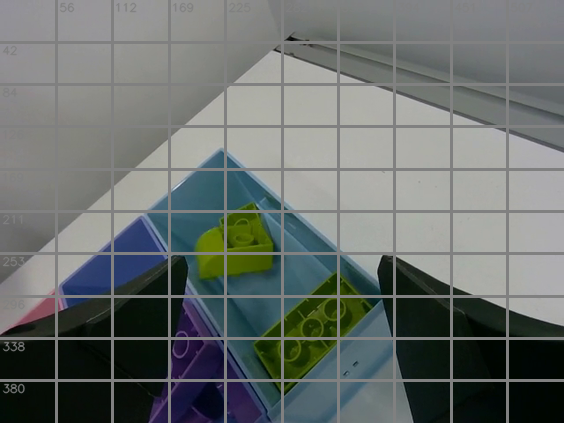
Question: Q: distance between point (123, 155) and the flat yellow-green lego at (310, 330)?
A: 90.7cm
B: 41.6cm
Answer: B

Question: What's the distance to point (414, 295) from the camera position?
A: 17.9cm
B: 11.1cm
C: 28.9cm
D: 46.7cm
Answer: B

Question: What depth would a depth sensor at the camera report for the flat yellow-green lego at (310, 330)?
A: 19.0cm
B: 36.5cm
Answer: A

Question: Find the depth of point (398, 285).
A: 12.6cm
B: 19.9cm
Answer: A

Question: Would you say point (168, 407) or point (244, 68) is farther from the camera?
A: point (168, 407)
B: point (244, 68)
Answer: B

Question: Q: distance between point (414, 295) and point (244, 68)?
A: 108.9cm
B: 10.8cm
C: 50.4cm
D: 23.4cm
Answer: C

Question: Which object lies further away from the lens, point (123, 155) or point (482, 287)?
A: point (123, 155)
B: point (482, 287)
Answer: A

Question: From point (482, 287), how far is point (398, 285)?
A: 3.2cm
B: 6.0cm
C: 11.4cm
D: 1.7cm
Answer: C

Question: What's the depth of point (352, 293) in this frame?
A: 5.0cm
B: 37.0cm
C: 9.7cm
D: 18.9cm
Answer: D

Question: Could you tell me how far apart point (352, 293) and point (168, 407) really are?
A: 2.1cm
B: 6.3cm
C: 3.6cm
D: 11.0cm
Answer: D

